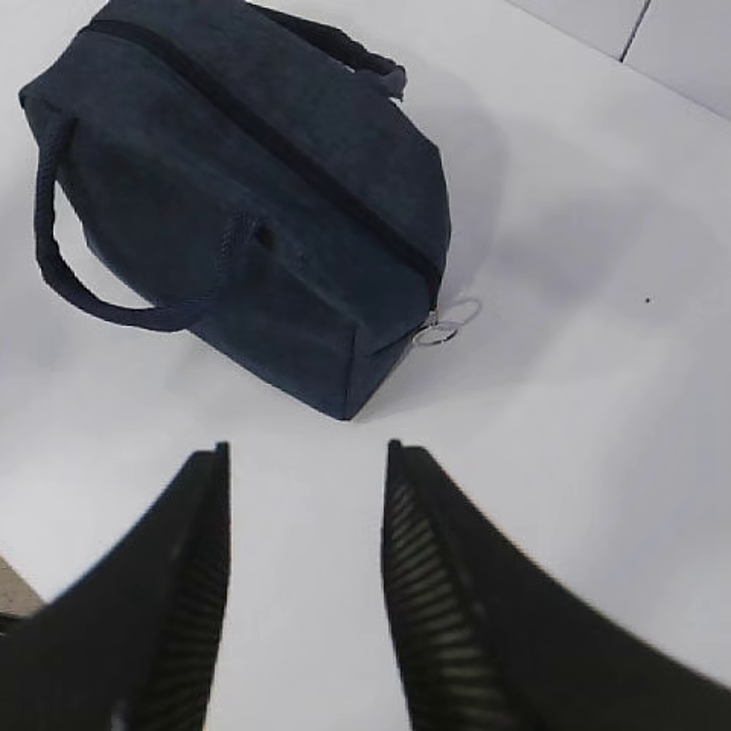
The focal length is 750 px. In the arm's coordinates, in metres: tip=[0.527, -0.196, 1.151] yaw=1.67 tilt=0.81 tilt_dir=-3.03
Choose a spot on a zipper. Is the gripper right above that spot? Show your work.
Zipper: pixel (142, 37)
Where the gripper would land: (298, 599)
Error right in the image ≈ -0.076 m
Error up in the image ≈ 0.256 m
Image right, in the arm's axes = (cos(yaw), sin(yaw)) = (cos(1.67), sin(1.67)) = (-0.099, 0.995)
Image up, in the arm's axes = (-sin(yaw), cos(yaw)) = (-0.995, -0.099)
Move = error right × image right + error up × image up = -0.076 × (-0.099, 0.995) + 0.256 × (-0.995, -0.099) = (-0.247, -0.101) m
New position = tip + move = (0.527, -0.196) + (-0.247, -0.101) = (0.280, -0.297) m
Length of the move = √((-0.247)² + (-0.101)²) = 0.267 m
Lined up (within 0.02 m)? 0.267 ≥ 0.02, so no
